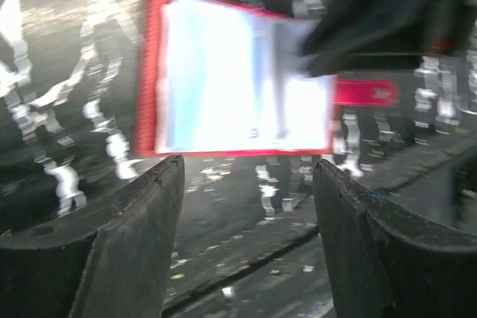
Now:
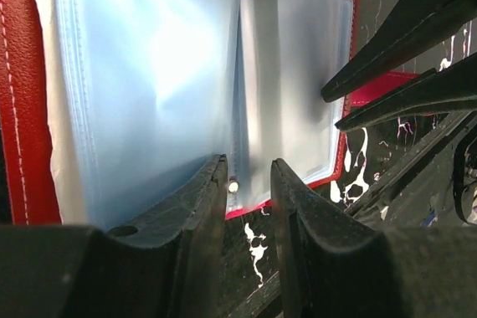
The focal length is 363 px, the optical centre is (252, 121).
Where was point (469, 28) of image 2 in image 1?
[451, 71]
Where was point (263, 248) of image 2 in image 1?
[274, 188]
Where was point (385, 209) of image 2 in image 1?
hidden
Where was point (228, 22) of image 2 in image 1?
[257, 33]
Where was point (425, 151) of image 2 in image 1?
[417, 163]
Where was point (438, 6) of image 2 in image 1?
[363, 21]
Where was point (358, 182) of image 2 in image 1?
[351, 166]
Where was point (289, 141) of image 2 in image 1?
[293, 112]
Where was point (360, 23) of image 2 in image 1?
hidden
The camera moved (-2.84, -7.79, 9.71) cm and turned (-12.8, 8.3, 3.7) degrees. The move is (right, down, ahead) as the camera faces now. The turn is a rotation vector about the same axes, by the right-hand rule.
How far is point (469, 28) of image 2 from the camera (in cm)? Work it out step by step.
Same point in image 1: (451, 71)
Lens distortion: small
Without the rotation = (451, 71) rotated by (12.8, -8.3, -3.7) degrees = (390, -21)
Shift in x = 390 − 469 = -79 px
Pixels from centre = 390 − 252 = 138 px
Depth = (focal length × move right − pixels from centre × move ahead) / shift = (363 × (-2.84) − 138 × 9.71) / (-79) = (-1030.92 − 1339.98) / (-79) = -2370.9 / (-79) = 30.0 cm
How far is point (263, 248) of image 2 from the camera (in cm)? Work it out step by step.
Same point in image 1: (274, 188)
Lens distortion: small
Without the rotation = (274, 188) rotated by (12.8, -8.3, -3.7) degrees = (223, 106)
Shift in y = 106 − 248 = -142 px
Pixels from centre = 106 − 121 = -15 px
Depth = (focal length × move down − pixels from centre × move ahead) / shift = (363 × (-7.79) − (-15) × 9.71) / (-142) = (-2827.77 − (-145.65)) / (-142) = -2682.12 / (-142) = 18.9 cm
